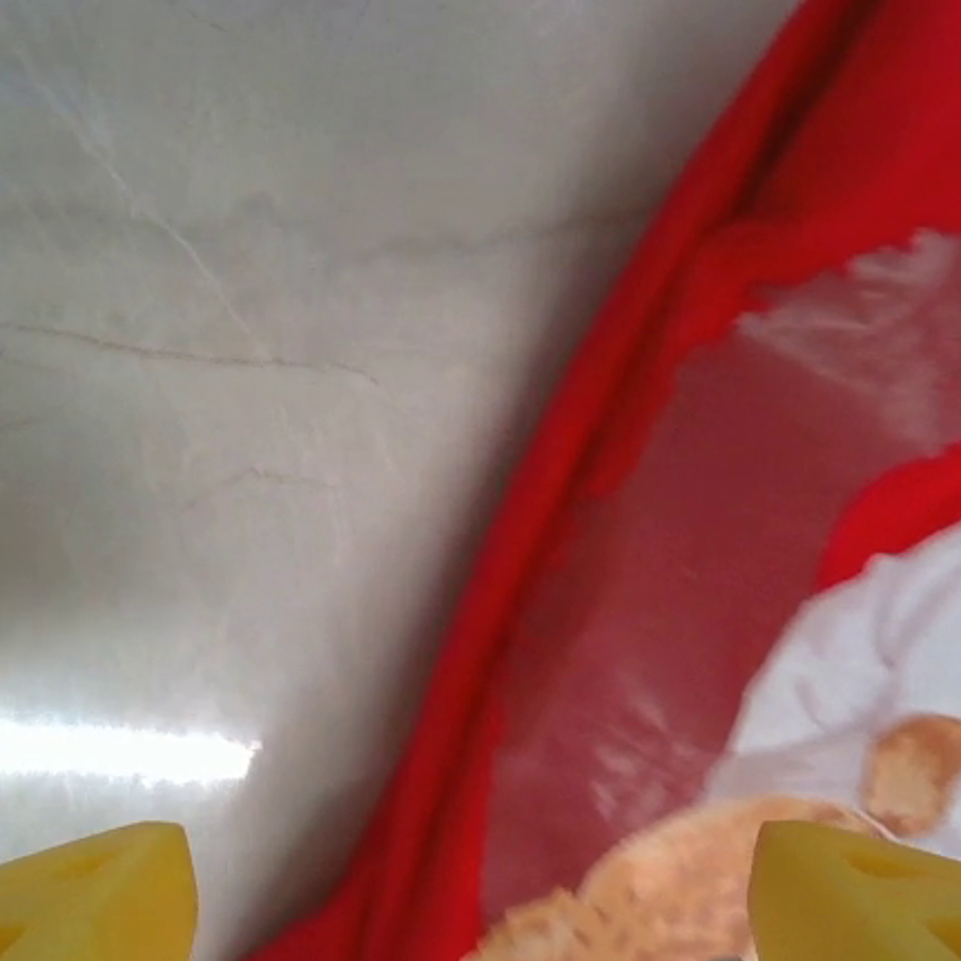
[request] Homework: in the wrist camera image, how far above or below the gripper axis is the red cloth located at (890,117)? Answer in cm.
[reply] 7.2cm up.
[request] quick check: the red cloth located at (890,117) left or right of the tool tip
[reply] Right.
[request] How far does the arm still need to advance before the fingertips are even with the red cloth located at (890,117)? Answer in cm.
[reply] 4.8cm.
